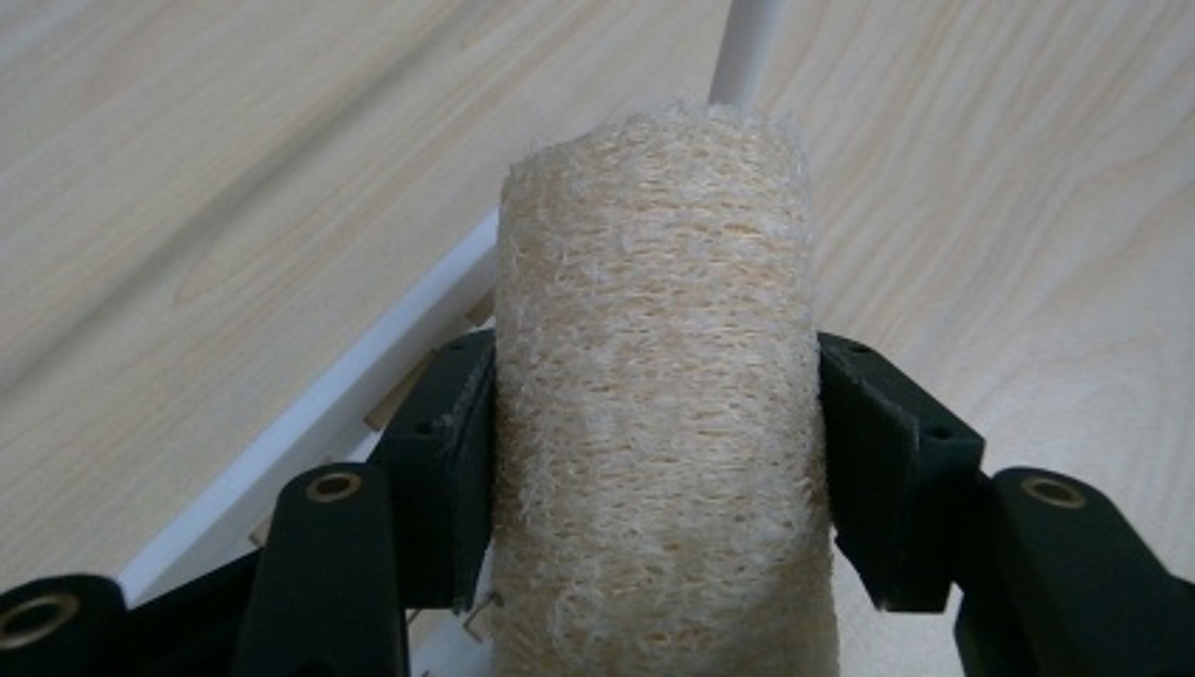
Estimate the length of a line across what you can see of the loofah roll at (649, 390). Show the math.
True span ~ 3.9 cm
Edge pixels: (500, 390), (815, 390)
Span in pixels = 815 - 500 = 315 px
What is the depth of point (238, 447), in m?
0.13
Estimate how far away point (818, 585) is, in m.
0.07
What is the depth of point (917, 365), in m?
0.14
